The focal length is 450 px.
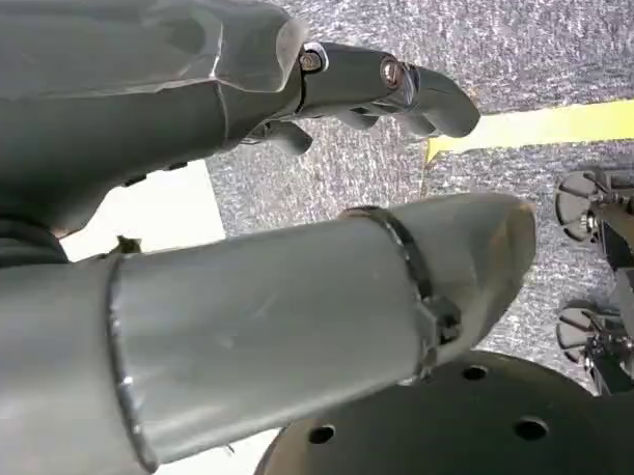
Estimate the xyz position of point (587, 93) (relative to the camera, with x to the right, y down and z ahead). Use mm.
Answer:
(308, -164, 471)

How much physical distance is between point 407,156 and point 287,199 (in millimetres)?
293

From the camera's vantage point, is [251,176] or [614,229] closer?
[614,229]

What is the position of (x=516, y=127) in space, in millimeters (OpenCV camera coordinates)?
(253, -141, 539)

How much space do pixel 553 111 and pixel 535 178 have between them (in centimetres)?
8.7

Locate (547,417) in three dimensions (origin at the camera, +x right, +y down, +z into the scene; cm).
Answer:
(6.6, 5.2, 12.0)

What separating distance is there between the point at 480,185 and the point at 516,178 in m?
0.051

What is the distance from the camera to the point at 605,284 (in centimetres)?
53.9

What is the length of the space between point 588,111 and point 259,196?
62.9 cm

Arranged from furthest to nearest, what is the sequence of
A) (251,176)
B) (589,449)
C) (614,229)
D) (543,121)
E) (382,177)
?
1. (251,176)
2. (382,177)
3. (543,121)
4. (614,229)
5. (589,449)

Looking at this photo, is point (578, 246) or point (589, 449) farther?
point (578, 246)

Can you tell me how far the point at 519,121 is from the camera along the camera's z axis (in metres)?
0.534

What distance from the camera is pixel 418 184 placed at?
67.0cm

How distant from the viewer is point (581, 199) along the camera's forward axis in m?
0.505

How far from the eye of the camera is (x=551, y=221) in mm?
555

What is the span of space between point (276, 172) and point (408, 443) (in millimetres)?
772

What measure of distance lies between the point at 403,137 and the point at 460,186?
4.44 inches

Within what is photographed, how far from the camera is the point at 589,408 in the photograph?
125 mm

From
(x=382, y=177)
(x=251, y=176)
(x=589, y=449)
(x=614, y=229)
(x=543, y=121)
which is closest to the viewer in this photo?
(x=589, y=449)

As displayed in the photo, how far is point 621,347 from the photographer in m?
0.511

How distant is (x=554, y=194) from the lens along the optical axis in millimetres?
537

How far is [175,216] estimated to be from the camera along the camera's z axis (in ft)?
3.204

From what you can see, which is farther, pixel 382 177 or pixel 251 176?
pixel 251 176
